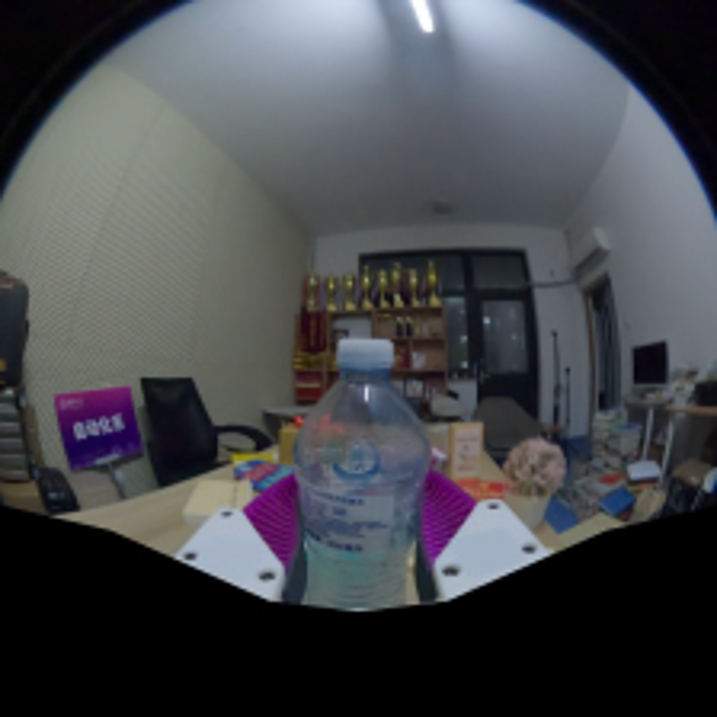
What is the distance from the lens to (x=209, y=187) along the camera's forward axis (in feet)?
5.974

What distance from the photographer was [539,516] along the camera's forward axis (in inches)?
13.15

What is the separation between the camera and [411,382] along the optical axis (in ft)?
10.529

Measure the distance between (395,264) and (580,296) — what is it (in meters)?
2.765

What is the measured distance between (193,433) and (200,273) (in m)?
1.278

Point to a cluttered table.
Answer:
(136, 516)

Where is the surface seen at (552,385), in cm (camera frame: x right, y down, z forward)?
(253.7, 38.0, 304.5)

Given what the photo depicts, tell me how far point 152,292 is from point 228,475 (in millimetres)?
1566

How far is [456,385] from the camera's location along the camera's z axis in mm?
3336

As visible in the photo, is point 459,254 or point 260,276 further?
point 459,254

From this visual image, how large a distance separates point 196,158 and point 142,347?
161.9 cm

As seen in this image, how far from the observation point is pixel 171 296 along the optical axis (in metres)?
1.647

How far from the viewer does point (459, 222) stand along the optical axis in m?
3.328

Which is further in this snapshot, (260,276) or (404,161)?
(260,276)

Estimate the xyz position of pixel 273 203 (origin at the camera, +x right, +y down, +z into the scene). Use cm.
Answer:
(-100.8, -178.8, 279.0)

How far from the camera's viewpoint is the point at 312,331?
11.336 feet

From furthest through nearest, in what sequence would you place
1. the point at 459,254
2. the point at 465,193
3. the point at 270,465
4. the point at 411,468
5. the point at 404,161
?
the point at 459,254 → the point at 465,193 → the point at 404,161 → the point at 270,465 → the point at 411,468

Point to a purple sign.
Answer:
(100,427)

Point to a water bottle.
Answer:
(360,475)

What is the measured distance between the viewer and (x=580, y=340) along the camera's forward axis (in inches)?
116.12
